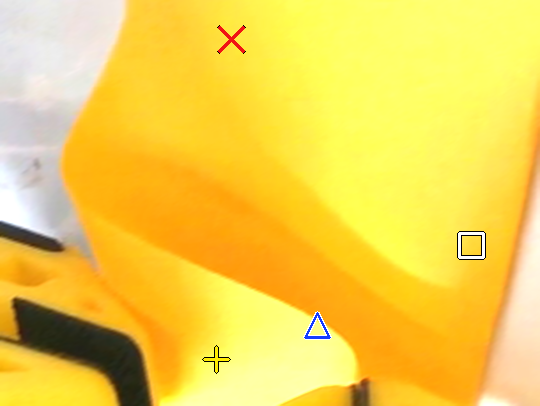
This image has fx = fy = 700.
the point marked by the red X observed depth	12.4 centimeters
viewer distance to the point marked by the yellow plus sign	13.4 centimeters
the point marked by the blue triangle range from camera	11.5 centimeters
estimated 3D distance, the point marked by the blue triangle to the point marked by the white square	3.1 centimeters
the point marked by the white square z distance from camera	9.6 centimeters
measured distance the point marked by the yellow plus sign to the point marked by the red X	5.9 centimeters
